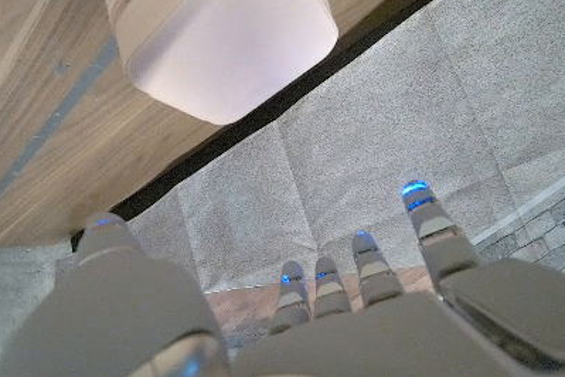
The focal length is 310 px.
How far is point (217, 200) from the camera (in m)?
0.541
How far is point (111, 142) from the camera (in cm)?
53.2
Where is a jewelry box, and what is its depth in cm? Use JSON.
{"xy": [224, 33], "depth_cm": 15.0}
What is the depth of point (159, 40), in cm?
14.6
